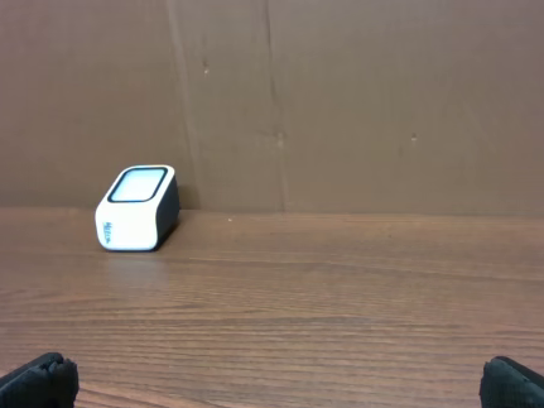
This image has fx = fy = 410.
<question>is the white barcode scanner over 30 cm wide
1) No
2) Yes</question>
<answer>1</answer>
